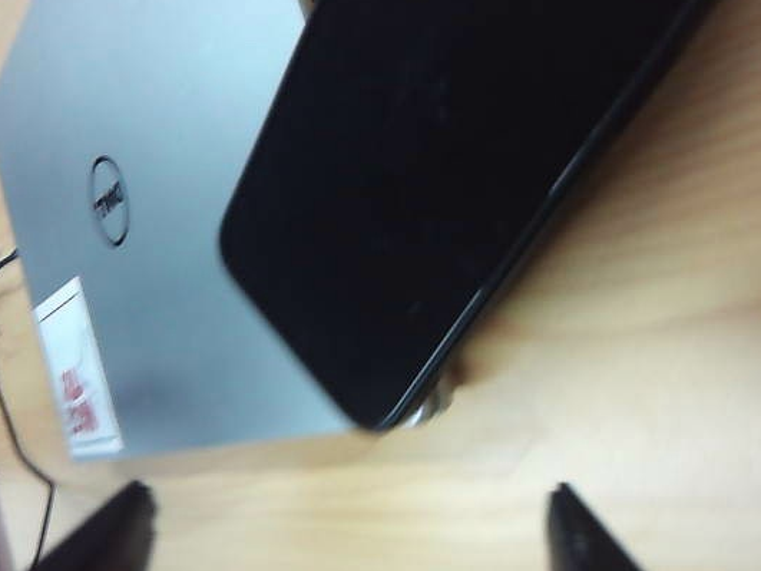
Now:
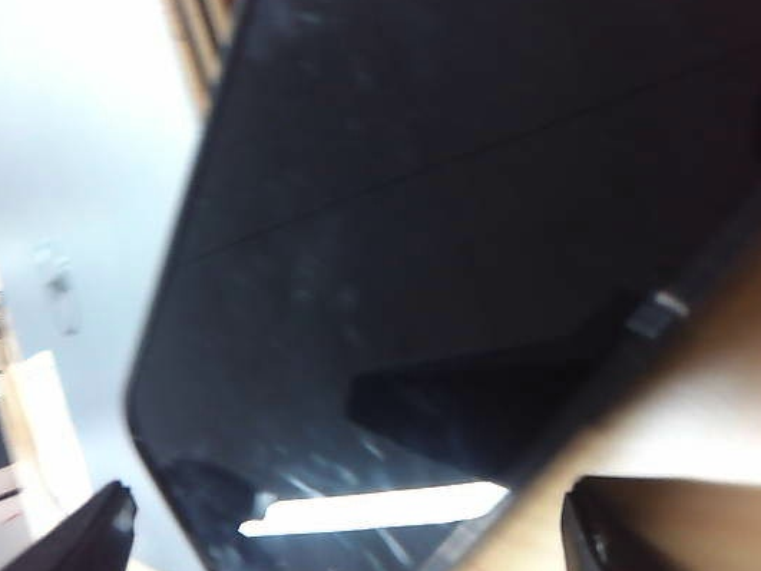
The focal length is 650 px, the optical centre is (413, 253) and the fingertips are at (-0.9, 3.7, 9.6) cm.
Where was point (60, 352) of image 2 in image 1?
[97, 270]
